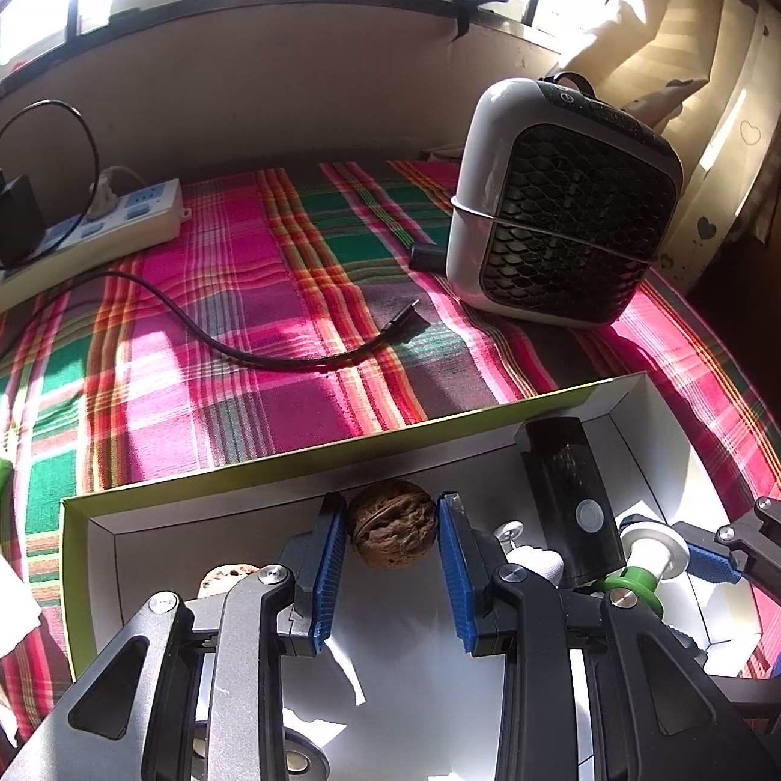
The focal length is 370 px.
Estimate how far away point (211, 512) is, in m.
0.114
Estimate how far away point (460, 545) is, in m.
0.089
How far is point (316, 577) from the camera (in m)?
0.078
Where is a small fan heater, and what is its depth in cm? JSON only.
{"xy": [565, 217], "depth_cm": 14.1}
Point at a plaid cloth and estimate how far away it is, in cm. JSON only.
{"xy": [271, 253], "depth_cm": 21.4}
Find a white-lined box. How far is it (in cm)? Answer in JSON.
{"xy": [625, 397], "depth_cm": 15.7}
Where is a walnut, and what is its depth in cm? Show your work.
Pixel: (391, 523)
Edge pixels: (389, 479), (394, 569)
Apparent size = √((394 - 389)² + (569 - 479)²) = 90 px
Actual size ≈ 2.8 cm
Distance = focal length · actual size / apparent size = 370 · 2.8 / 90 = 11.5 cm
